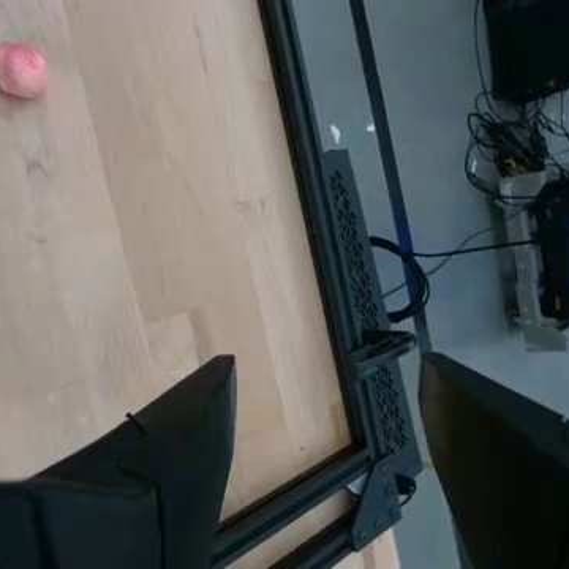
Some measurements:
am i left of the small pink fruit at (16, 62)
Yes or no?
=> no
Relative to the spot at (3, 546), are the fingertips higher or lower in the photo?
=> In the photo, the fingertips appear higher than the spot at (3, 546).
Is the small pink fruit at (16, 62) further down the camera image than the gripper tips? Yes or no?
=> No.
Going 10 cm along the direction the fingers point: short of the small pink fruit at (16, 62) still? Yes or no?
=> yes
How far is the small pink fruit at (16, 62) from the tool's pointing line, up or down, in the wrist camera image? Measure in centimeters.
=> 7.4 cm up relative to the gripper axis.
